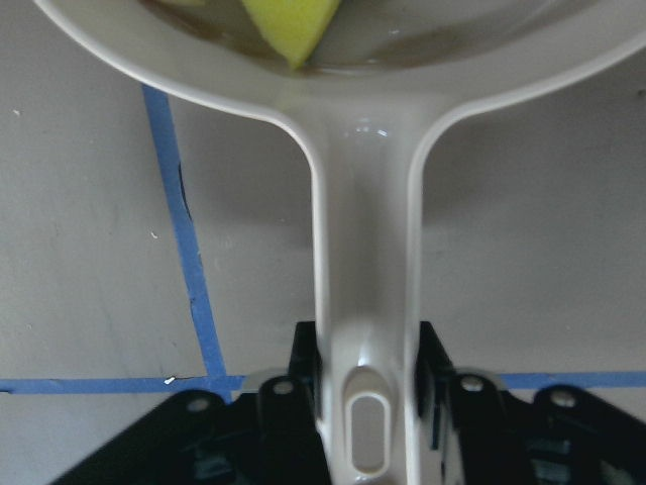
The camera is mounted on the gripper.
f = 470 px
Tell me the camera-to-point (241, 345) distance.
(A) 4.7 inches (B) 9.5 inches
B
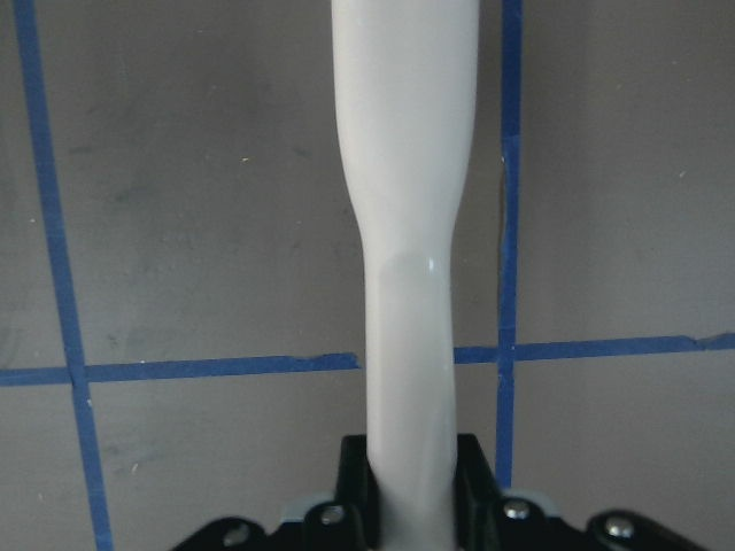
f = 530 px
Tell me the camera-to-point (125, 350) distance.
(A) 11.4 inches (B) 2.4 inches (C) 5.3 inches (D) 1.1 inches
A
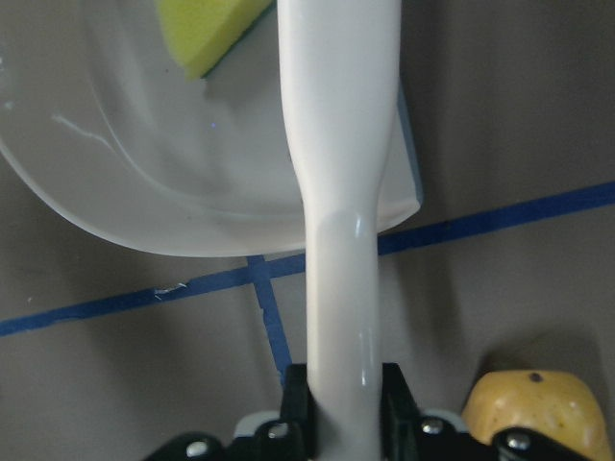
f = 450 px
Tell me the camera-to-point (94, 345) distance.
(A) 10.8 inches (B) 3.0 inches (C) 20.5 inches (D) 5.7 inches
A
